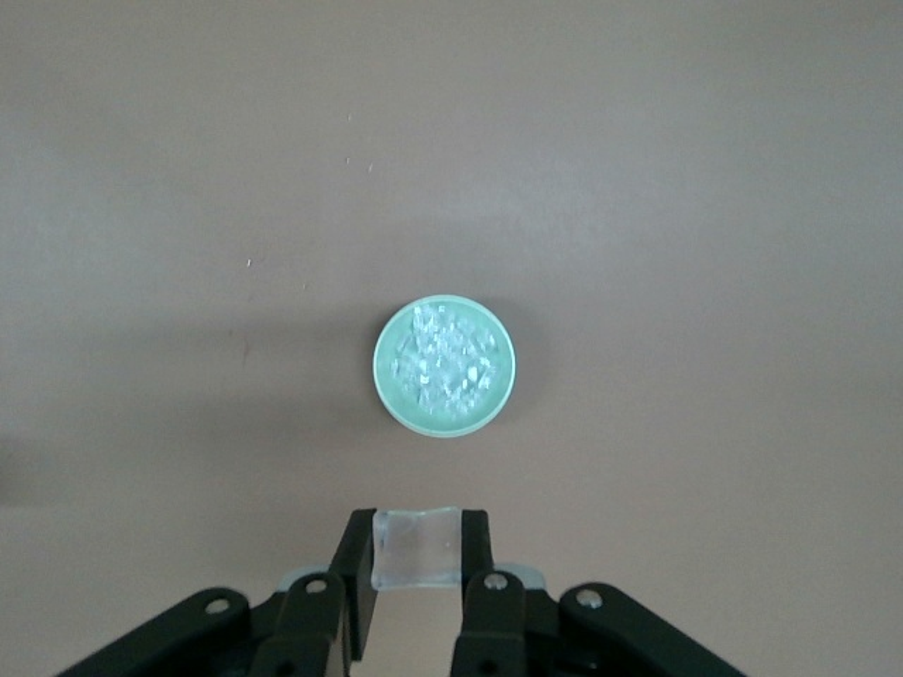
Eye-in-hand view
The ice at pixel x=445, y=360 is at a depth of 54 centimeters.
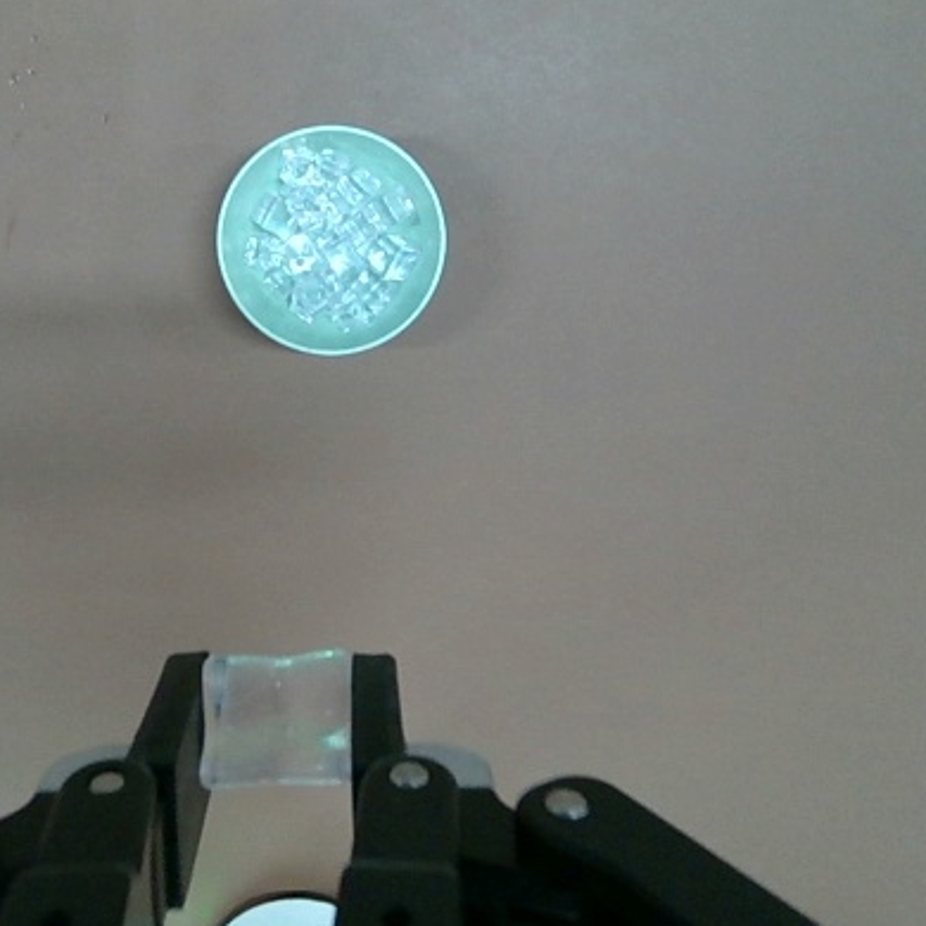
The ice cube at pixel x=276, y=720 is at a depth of 15 centimeters.
